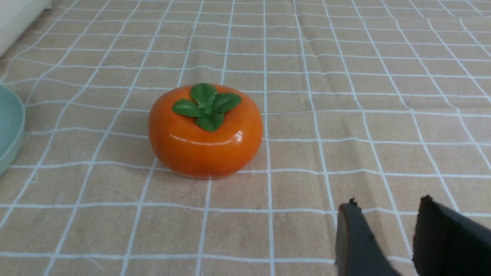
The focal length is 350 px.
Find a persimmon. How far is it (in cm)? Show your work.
Pixel: (205, 121)
Edges: (148, 130), (262, 130)
Apparent span = 262 - 148 = 114 px
True span ≈ 8.6 cm
Depth = focal length * true span / apparent span = 350 * 8.6 / 114 = 26.4 cm
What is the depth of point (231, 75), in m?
0.395
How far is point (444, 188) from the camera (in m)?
0.279
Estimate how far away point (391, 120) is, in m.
0.340
